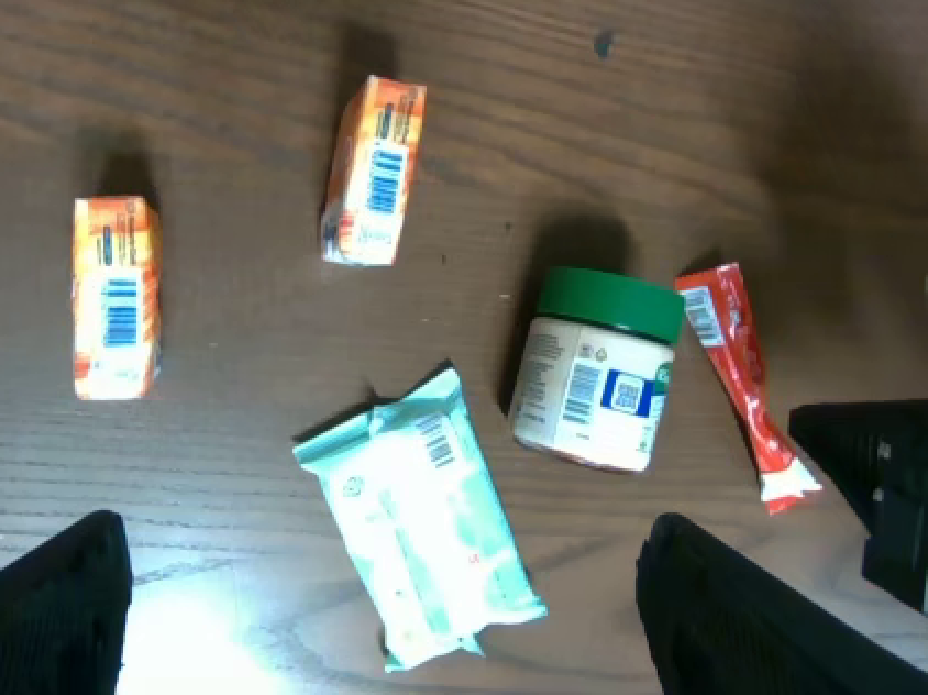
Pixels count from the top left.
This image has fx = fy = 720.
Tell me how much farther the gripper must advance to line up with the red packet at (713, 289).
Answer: 0.276 metres
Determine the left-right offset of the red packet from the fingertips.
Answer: 0.180 metres to the right
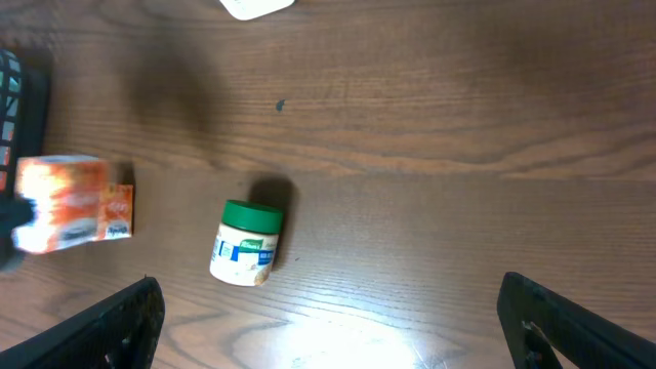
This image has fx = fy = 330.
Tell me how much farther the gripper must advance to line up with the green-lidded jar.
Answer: 0.228 metres
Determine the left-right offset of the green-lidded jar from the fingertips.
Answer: 0.078 metres to the left
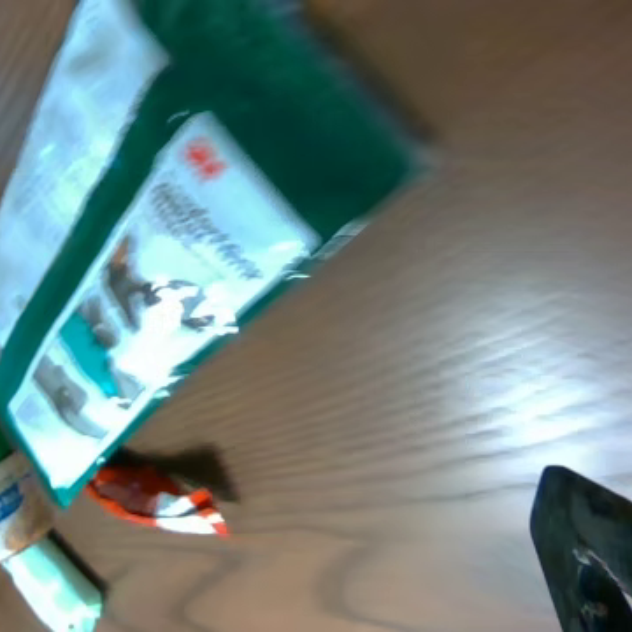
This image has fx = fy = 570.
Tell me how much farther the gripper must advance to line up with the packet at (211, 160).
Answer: 0.129 metres
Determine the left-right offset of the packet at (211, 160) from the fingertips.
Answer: 0.009 metres to the left
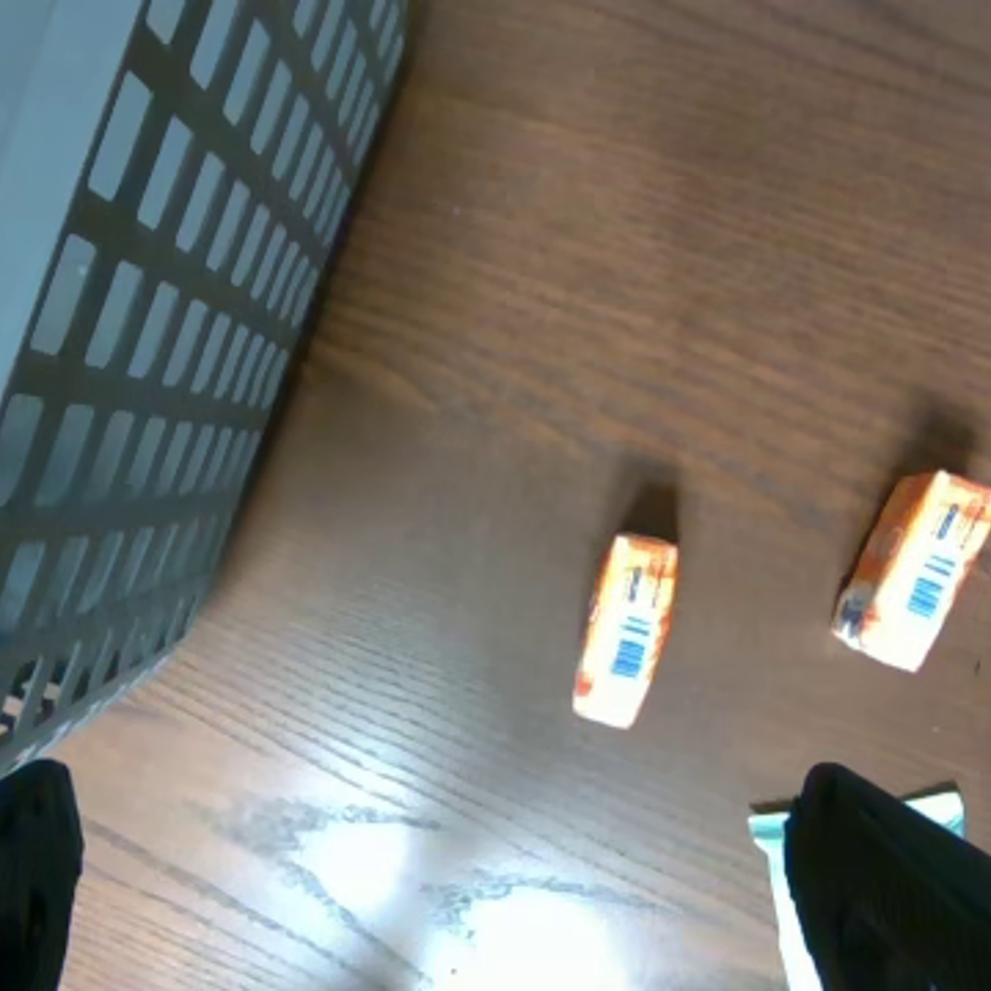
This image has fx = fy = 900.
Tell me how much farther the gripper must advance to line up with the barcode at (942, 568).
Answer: 0.217 metres
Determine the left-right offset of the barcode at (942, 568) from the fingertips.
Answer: 0.194 metres to the right
